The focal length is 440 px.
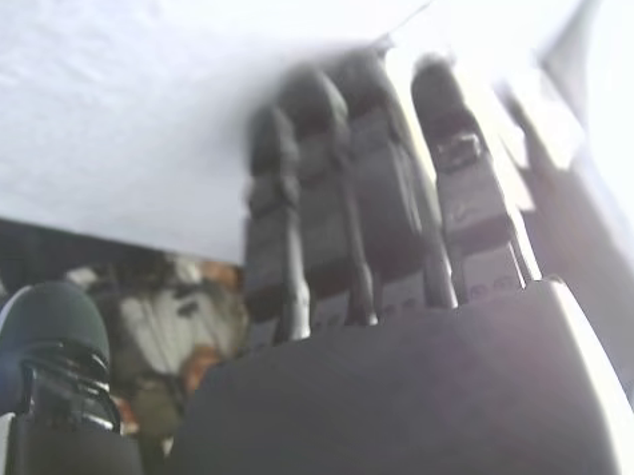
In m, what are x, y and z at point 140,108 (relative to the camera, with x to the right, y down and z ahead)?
(-0.121, -0.088, 0.305)

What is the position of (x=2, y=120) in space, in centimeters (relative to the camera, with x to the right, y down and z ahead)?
(-18.0, -6.7, 25.0)

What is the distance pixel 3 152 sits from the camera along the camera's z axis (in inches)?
10.71

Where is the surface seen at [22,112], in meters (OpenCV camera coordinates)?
(-0.170, -0.072, 0.254)

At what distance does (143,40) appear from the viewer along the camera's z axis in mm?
257

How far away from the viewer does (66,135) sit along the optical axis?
28.8cm

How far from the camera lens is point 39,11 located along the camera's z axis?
209mm

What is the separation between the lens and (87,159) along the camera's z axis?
0.318 meters

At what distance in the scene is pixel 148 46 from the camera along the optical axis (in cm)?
26.2

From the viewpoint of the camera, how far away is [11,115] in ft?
0.822

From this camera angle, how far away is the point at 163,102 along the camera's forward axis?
0.311 m

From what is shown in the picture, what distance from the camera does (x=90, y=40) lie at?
0.782 ft
